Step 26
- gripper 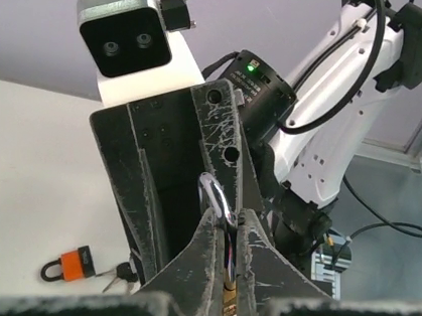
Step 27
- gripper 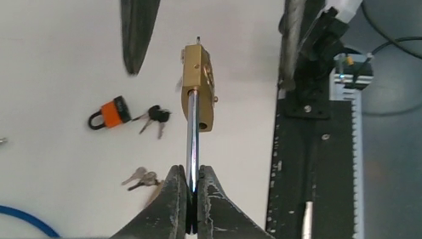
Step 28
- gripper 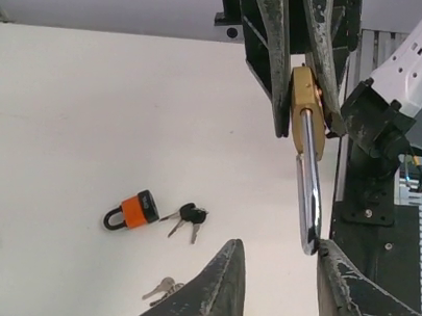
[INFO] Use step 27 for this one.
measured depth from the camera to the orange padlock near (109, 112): 607mm
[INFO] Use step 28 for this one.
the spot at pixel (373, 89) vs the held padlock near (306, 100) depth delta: 351mm
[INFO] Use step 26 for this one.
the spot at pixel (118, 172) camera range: 216mm
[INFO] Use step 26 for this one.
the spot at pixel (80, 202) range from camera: 733mm
